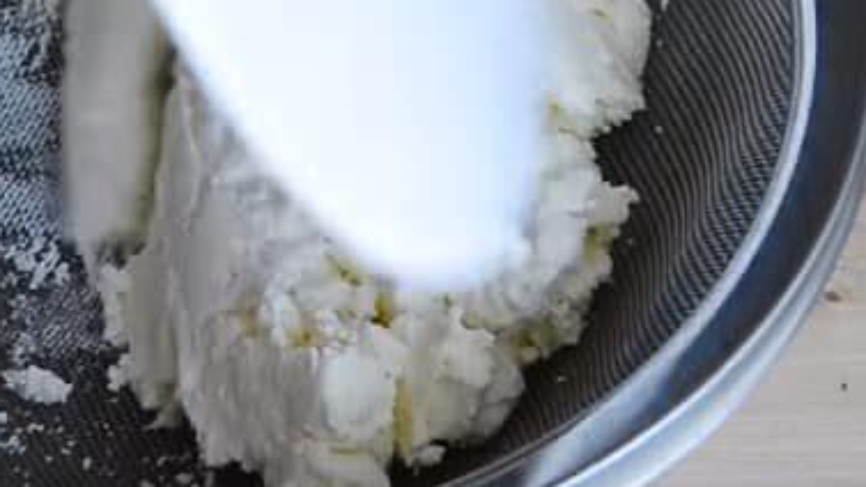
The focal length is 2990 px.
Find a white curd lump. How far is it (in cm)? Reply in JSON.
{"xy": [292, 285], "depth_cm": 50.6}
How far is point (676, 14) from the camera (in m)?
0.529
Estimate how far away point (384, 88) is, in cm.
43.8
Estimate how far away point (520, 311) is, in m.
0.505
